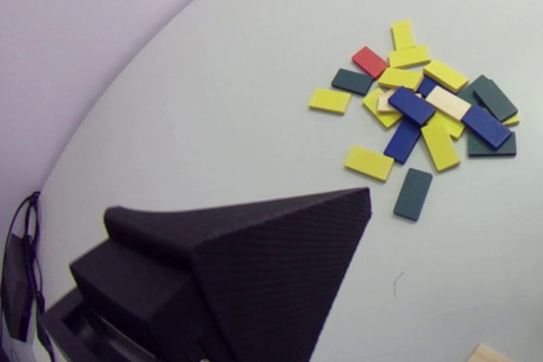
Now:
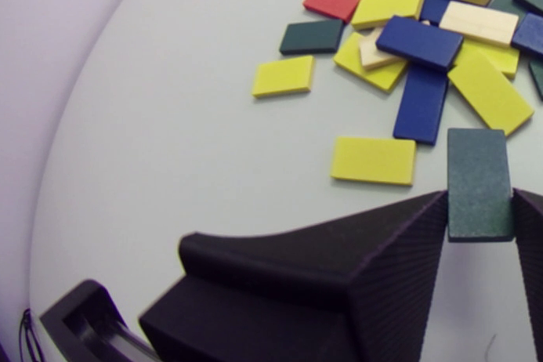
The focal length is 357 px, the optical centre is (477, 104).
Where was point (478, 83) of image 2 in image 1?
[435, 138]
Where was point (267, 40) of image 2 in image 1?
[323, 73]
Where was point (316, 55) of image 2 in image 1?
[353, 94]
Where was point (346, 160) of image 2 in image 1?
[354, 159]
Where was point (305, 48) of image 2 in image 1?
[347, 87]
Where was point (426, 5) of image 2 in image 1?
[423, 83]
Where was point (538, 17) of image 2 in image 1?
[482, 108]
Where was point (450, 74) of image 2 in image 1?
[423, 128]
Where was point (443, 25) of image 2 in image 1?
[427, 99]
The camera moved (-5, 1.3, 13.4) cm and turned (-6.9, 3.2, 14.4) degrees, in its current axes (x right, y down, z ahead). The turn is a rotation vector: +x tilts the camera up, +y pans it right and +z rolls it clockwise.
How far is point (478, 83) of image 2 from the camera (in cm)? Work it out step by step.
Match in image 1: (435, 138)
Lens distortion: small
Without the rotation = (435, 138) rotated by (6.9, -3.2, -14.4) degrees = (420, 107)
Disparity in x = 420 − 478 = -58 px
Pixels from centre = 420 − 477 = -57 px
Depth = (focal length × move right − pixels from centre × move ahead) ÷ disparity = (357 × (-5) − (-57) × 13.4) ÷ (-58) = (-1785 − (-763.8)) ÷ (-58) = -1021.2 ÷ (-58) = 17.6 cm
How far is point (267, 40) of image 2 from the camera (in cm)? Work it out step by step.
Match in image 1: (323, 73)
Lens distortion: too large to triangulate
Depth ≈ 20.7 cm
